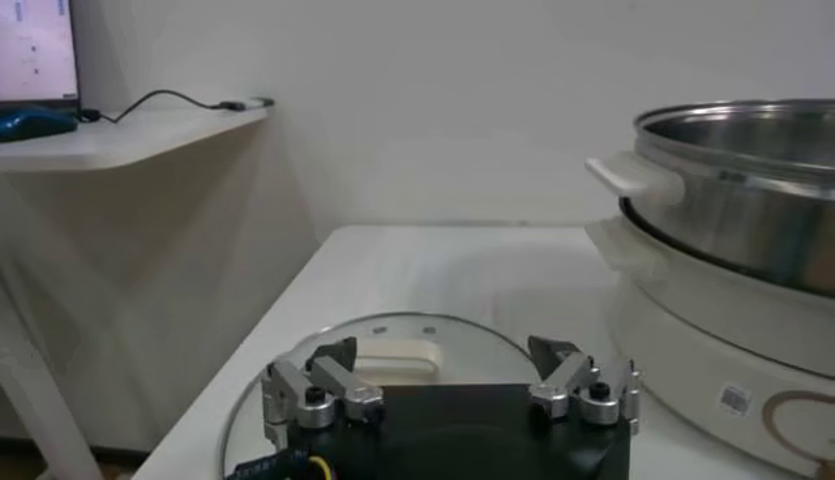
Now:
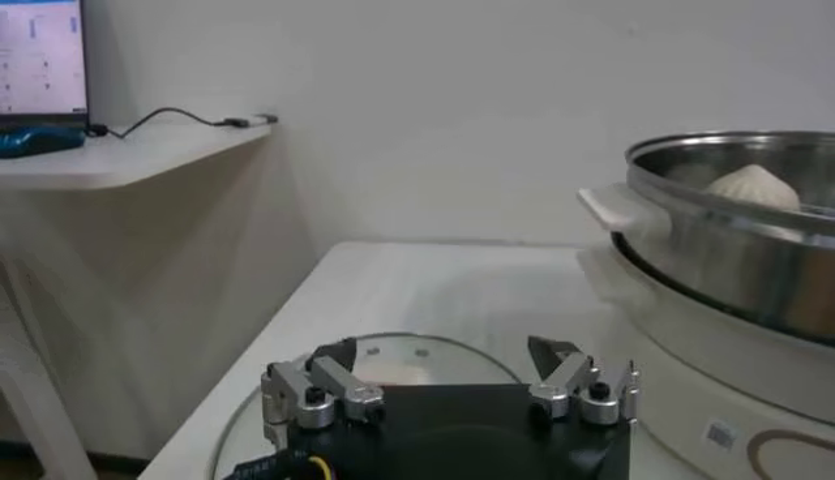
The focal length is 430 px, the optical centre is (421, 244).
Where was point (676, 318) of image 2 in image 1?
[689, 284]
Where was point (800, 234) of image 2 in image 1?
[817, 189]
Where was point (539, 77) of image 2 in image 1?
[539, 54]
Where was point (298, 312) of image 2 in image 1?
[300, 295]
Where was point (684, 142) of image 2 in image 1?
[693, 112]
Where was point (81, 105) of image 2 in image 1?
[72, 90]
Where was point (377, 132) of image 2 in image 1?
[376, 113]
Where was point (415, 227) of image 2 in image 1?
[416, 210]
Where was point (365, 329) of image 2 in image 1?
[370, 310]
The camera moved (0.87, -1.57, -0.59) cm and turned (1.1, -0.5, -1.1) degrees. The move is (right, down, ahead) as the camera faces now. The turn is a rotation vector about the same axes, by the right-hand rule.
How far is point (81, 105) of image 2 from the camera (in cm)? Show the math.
In image 1: (72, 90)
Lens distortion: small
With the camera's turn undone = (72, 90) rotated by (-1.1, 0.5, 1.1) degrees = (83, 94)
Parallax in y = 94 − 105 = -11 px
Pixels from centre = 94 − 244 = -150 px
Depth = (focal length × move down − pixels from centre × move ahead) / parallax = (430 × (-1.57) − (-150) × (-0.59)) / (-11) = (-675.1 − 88.5) / (-11) = -763.6 / (-11) = 69.4 cm
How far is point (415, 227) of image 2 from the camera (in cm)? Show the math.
In image 1: (416, 210)
Lens distortion: small
With the camera's turn undone = (416, 210) rotated by (-1.1, 0.5, 1.1) degrees = (420, 218)
Parallax in y = 218 − 227 = -9 px, too small to triangulate
Depth ≈ 75.4 cm
